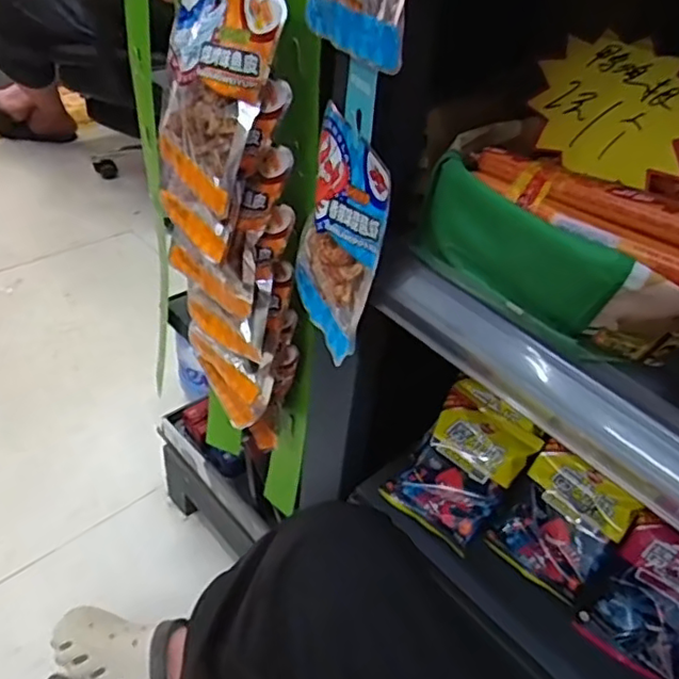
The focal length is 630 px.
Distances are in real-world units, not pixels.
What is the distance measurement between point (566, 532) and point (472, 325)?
0.299 meters

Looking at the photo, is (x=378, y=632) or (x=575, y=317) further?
(x=378, y=632)

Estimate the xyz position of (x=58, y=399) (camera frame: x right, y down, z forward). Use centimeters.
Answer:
(-56.0, 11.8, 132.1)

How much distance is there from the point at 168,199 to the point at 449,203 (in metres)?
0.282

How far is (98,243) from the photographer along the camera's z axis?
5.523 ft

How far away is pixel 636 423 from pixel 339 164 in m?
0.259

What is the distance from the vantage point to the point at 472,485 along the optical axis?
632 millimetres

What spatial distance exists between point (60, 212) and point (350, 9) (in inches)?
67.62

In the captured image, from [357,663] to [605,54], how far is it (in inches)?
18.27

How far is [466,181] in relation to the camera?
0.385 metres

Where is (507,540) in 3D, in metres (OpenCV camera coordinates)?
(0.168, 0.200, 0.622)

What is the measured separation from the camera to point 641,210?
0.336 m

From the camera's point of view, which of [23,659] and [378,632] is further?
[23,659]

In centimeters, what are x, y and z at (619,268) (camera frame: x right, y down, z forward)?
(15.3, -3.9, 33.2)

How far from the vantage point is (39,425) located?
1.268 m

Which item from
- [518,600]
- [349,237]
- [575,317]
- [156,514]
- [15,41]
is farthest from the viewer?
[15,41]

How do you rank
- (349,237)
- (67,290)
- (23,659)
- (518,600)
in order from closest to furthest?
1. (349,237)
2. (518,600)
3. (23,659)
4. (67,290)

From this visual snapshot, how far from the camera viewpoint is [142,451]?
4.018 feet

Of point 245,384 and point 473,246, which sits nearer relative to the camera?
point 473,246

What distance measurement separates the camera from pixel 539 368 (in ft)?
1.272

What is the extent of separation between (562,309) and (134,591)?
94.5 cm

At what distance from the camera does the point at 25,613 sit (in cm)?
99.7

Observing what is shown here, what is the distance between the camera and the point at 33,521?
1107 mm
